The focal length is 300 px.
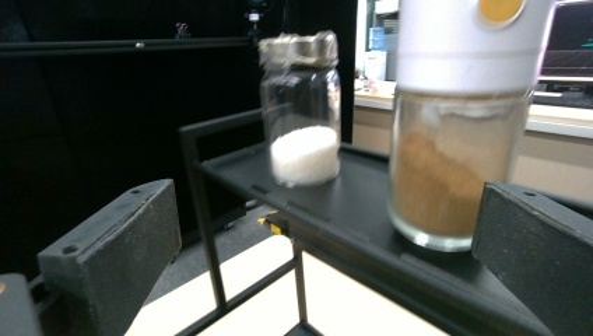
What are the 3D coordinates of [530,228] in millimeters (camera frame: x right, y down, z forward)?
(57, 15, 73)

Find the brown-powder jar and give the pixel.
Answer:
(446, 153)

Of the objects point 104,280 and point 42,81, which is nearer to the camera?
point 104,280

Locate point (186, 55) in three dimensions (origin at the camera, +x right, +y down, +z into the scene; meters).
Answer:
(-0.444, -0.466, 1.238)

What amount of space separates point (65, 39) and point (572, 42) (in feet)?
9.117

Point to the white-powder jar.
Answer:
(301, 119)

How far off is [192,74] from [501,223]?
4.406 ft

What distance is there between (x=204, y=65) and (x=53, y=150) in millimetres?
638

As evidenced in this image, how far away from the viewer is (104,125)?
109.3 cm

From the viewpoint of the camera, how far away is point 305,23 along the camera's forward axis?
1055 mm

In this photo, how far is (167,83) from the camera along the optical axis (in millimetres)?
1204

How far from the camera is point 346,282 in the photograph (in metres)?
0.550

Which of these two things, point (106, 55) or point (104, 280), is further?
point (106, 55)

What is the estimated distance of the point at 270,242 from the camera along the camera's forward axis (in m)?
0.657

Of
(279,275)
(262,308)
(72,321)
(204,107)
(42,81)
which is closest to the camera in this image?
(72,321)

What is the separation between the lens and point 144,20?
3.704ft

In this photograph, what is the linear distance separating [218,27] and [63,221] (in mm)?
979

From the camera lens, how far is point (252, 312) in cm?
48.7

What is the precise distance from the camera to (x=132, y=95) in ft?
3.713
